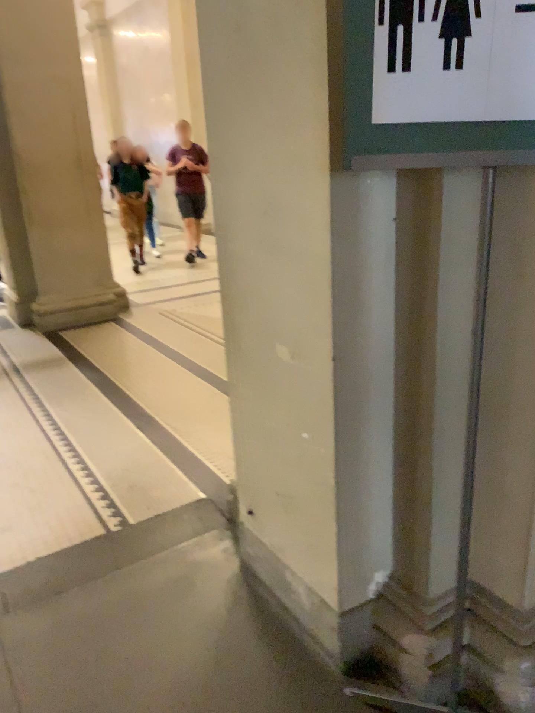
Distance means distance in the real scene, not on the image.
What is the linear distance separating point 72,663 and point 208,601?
0.46 metres

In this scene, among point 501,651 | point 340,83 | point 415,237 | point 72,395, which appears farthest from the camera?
point 72,395

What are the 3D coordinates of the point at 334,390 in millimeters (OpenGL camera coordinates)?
(164, -88, -1484)

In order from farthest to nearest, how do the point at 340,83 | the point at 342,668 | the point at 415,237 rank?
the point at 342,668 > the point at 415,237 > the point at 340,83

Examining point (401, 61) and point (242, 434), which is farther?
point (242, 434)

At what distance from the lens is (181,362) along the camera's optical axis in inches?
170

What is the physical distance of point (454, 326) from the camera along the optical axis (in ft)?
4.64

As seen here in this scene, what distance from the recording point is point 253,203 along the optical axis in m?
1.57

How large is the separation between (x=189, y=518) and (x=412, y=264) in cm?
157

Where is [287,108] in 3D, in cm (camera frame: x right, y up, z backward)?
(4, 56, -137)

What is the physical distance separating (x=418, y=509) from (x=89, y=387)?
285 centimetres

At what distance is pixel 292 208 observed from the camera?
1436 millimetres

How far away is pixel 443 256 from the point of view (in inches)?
53.4

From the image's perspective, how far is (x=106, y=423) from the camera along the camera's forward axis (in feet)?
11.1

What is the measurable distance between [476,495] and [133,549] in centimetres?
138

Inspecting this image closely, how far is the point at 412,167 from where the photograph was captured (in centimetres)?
109

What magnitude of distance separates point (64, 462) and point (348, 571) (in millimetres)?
1818

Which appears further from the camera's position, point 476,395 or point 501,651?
point 501,651

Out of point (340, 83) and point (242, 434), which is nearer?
point (340, 83)

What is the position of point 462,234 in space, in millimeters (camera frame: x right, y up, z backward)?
(437, 272, -1345)

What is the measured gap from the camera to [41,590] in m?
2.15

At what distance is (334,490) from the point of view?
158cm

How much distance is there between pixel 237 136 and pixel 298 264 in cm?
40
